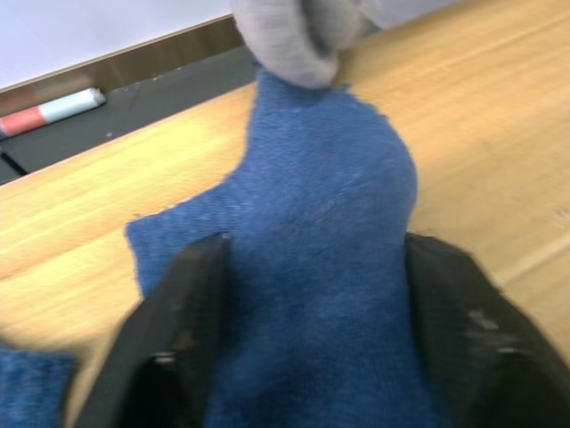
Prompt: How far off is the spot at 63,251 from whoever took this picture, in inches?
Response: 4.7

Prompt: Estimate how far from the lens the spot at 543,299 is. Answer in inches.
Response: 3.9

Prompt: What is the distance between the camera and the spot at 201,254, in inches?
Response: 3.0

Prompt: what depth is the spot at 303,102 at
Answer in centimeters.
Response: 11.2

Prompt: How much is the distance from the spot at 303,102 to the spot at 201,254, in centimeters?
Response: 6.2

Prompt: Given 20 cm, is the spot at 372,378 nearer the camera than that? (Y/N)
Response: Y

